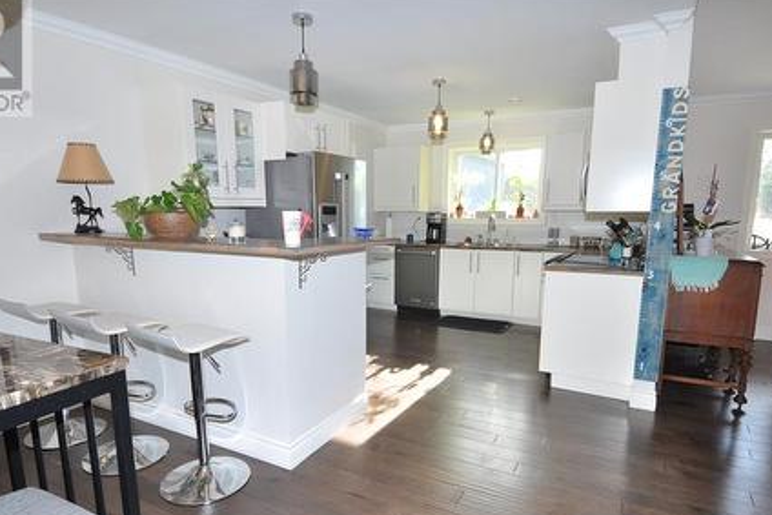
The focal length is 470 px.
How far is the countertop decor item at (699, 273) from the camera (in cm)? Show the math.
Edges: (669, 269), (727, 269)
Actual size ~ 36.7 cm
Size in the image = 727 - 669 = 58 px
Depth = focal length * actual size / size in the image = 470 * 36.7 / 58 = 297.4 cm
